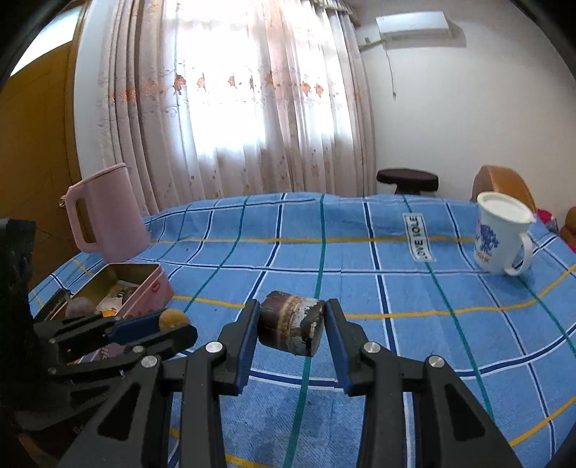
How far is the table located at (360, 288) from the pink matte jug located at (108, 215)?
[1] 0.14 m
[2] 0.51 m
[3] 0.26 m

2

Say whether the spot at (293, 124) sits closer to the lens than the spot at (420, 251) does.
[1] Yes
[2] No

2

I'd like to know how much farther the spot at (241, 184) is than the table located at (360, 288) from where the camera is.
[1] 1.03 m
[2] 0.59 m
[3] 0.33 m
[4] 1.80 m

1

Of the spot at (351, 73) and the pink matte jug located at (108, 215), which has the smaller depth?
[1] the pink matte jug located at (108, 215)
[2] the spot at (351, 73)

1

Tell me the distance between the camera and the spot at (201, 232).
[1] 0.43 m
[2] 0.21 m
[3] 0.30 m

1

